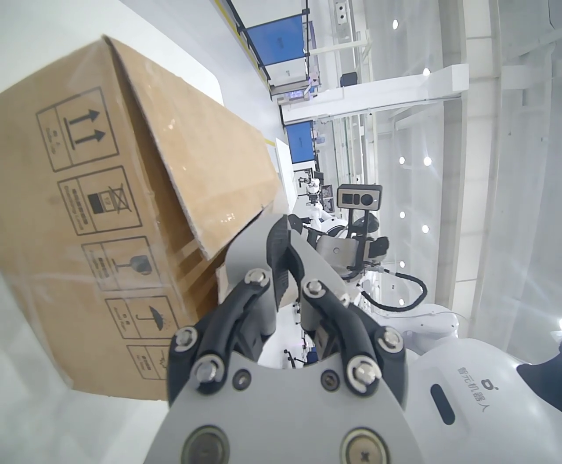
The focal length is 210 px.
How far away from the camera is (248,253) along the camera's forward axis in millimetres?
108

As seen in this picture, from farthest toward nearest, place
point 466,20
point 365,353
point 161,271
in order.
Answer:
point 466,20
point 161,271
point 365,353

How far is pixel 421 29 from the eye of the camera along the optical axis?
373.8 cm

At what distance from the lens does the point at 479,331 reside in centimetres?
460.1

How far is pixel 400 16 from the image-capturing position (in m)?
4.052

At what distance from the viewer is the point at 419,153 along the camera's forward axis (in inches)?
194.28

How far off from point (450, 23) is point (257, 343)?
565.5cm

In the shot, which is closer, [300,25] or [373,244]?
[373,244]

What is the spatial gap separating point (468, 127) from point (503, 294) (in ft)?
10.977

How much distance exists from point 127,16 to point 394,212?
6833mm

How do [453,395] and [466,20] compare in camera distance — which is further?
[466,20]

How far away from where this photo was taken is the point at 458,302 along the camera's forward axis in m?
4.786

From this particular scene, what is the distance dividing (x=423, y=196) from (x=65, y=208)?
6195 mm

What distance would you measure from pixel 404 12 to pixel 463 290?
618.7 centimetres

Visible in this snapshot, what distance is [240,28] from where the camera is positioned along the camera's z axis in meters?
3.035

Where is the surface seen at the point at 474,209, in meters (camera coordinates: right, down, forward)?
(3.785, -0.448, 4.063)

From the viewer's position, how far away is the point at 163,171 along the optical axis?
0.387 feet

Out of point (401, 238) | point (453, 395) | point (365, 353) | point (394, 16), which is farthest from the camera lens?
point (401, 238)

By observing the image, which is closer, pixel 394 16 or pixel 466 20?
pixel 466 20

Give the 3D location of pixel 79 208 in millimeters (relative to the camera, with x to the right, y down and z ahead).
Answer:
(-116, -13, 112)

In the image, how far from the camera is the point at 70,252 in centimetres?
12.2

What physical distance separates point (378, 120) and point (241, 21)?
410.8 cm

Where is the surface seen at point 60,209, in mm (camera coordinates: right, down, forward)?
(-131, -13, 113)
